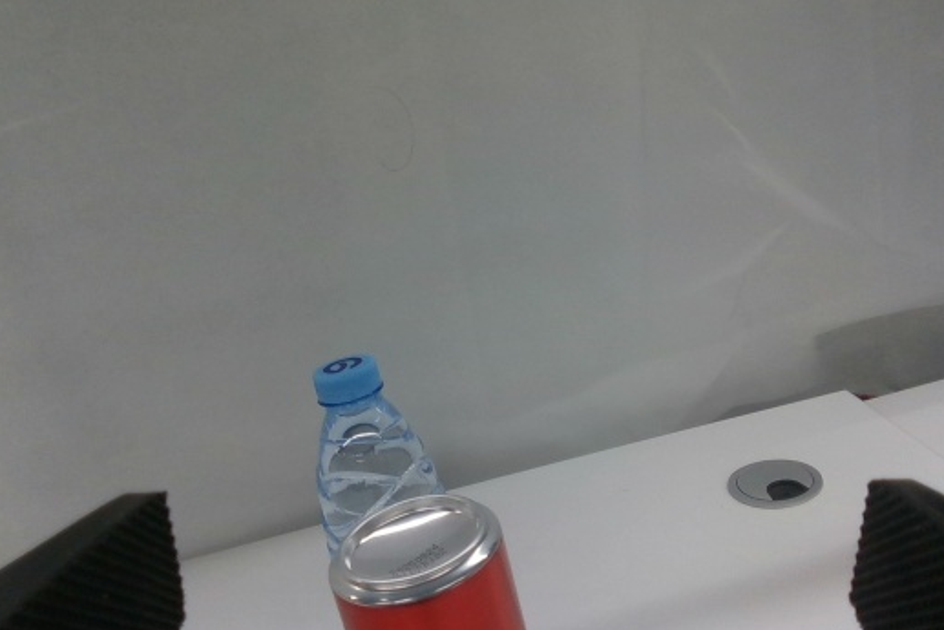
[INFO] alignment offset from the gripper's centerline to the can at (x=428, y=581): 29 mm left, then 113 mm down.
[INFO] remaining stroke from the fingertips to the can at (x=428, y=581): 139 mm.
